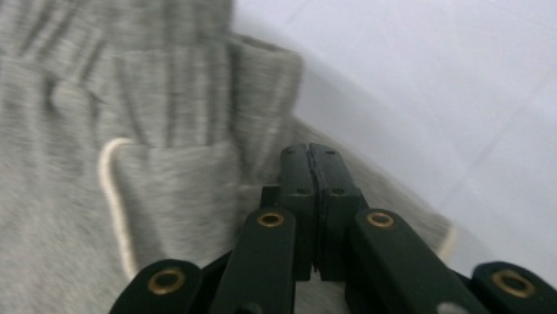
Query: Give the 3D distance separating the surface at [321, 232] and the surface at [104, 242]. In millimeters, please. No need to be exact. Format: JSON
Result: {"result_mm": 107}
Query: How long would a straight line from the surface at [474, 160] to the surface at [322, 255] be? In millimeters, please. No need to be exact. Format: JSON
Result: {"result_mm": 88}
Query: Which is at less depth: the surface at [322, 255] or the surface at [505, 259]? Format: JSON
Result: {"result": "surface at [322, 255]"}
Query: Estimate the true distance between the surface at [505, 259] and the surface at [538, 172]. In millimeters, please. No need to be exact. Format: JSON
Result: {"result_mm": 38}
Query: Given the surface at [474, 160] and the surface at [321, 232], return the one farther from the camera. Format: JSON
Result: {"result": "surface at [474, 160]"}
